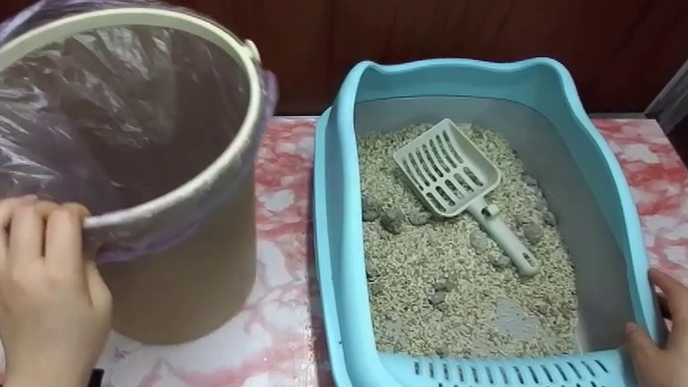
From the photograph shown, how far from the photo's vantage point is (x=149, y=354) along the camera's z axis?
49.5 cm

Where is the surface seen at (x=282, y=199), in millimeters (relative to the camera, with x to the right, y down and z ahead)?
(-90, 9, 662)

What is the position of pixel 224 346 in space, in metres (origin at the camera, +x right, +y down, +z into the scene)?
(-0.140, 0.181, 0.512)

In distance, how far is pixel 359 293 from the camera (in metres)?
0.444

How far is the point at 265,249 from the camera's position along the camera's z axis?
1.966 feet

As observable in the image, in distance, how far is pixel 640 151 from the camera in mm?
786

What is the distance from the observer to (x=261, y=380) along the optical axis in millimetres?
493

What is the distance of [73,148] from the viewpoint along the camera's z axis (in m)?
0.457

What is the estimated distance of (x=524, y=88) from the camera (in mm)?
666

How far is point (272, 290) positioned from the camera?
1.854ft

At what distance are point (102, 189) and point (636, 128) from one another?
802 millimetres

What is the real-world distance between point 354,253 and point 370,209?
6.61 inches

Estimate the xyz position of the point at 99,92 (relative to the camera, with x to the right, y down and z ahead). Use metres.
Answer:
(-0.248, -0.104, 0.445)

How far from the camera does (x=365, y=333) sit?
1.401 ft
